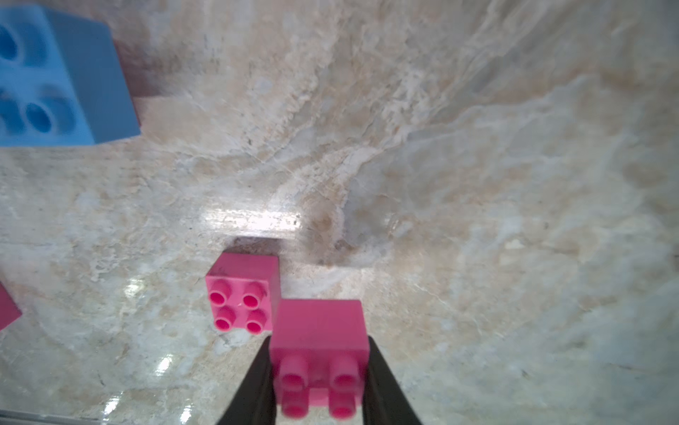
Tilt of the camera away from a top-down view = 25°
